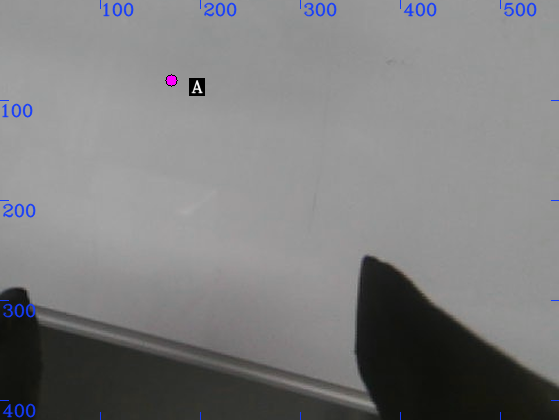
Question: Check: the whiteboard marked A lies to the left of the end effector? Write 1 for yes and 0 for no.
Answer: 1

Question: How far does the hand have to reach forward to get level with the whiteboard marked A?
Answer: Approx. 0.214 meters.

